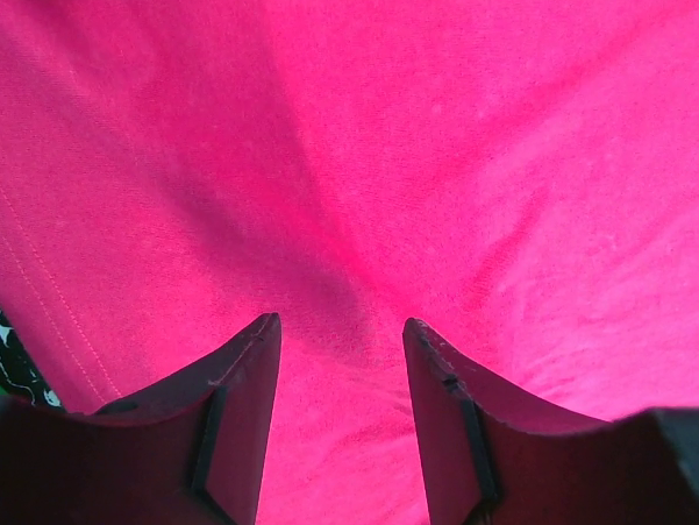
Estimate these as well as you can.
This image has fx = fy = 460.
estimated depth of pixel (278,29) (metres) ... 0.15
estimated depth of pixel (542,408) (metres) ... 0.08
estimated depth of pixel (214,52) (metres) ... 0.15
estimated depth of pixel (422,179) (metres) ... 0.18
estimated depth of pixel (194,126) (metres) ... 0.15
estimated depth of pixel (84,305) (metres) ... 0.17
